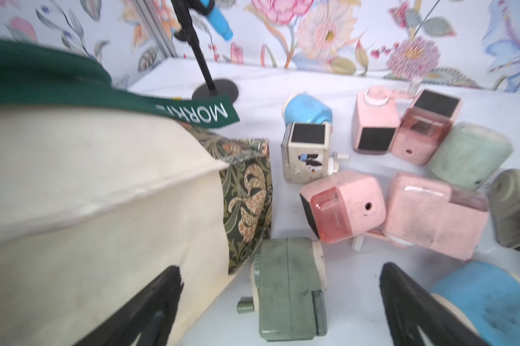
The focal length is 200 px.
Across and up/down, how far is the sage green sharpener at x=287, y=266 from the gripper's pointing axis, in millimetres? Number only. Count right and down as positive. (8, 78)
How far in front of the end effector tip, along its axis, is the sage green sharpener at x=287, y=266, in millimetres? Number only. 70
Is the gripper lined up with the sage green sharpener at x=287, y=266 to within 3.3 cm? No
